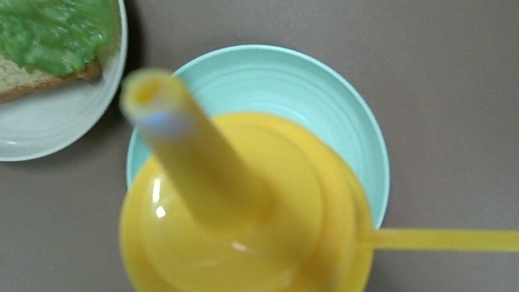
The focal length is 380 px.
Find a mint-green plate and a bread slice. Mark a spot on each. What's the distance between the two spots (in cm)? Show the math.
Mint-green plate: at (256, 79), depth ≈ 29.1 cm
Bread slice: at (15, 82), depth ≈ 28.5 cm
Difference in the image plane ≈ 18.3 cm
Depth difference = 29.1 − 28.5 = 0.6 cm
Straight-line distance = √(difference in the image plane² + depth difference²) = √(18.3² + 0.6²) = 18.3 cm
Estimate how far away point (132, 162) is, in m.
0.287
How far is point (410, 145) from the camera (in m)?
0.307
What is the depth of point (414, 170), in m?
0.310
